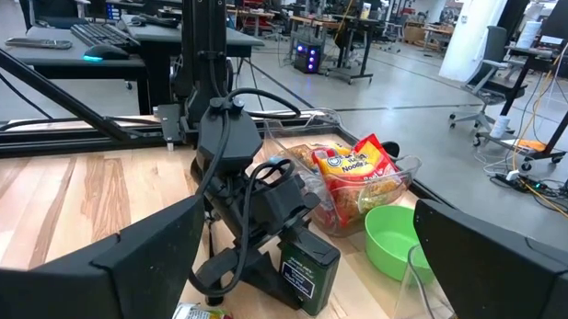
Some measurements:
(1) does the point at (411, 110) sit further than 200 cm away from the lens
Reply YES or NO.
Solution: YES.
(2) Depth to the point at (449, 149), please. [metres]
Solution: 3.075 m, roughly.
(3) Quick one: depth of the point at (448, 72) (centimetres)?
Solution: That's 512.4 cm.
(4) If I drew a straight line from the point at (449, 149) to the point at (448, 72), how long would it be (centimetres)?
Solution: 272.6 cm
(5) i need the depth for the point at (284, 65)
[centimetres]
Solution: 544.6 cm.
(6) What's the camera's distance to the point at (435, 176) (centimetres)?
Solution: Looks like 254.5 cm.
